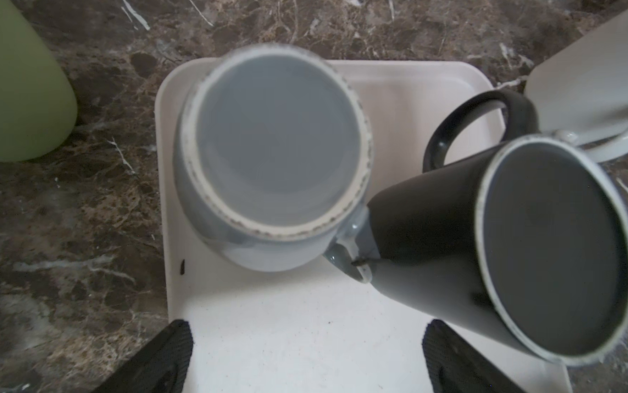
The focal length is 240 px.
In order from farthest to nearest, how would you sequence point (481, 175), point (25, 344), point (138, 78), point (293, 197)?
point (138, 78) > point (25, 344) > point (481, 175) > point (293, 197)

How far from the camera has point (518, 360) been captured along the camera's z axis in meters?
0.192

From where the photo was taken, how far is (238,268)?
151 mm

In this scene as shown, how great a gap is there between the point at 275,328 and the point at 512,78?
308 mm

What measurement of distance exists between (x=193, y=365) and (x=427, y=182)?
0.531 feet

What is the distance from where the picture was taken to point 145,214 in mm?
145

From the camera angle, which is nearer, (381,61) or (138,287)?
(138,287)

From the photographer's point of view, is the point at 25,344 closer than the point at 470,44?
Yes

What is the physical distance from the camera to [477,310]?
8.8 cm

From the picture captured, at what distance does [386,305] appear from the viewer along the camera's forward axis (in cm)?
17.2

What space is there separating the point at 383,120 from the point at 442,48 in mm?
103

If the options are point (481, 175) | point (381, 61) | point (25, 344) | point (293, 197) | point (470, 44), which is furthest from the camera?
point (470, 44)

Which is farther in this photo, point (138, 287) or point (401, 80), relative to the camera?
point (401, 80)

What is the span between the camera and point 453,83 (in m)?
0.219

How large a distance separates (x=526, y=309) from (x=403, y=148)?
0.441 ft

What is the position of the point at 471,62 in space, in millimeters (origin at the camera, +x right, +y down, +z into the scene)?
(151, -120, 236)

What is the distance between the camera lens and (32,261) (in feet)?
0.415

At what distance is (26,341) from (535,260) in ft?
0.795

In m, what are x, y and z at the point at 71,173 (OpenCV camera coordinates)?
(-0.146, -0.013, 0.138)

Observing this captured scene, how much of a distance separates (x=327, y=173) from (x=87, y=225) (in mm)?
156

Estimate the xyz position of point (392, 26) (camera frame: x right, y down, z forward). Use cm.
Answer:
(7.0, -14.3, 21.9)

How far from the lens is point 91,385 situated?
0.124 m

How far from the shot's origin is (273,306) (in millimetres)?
152
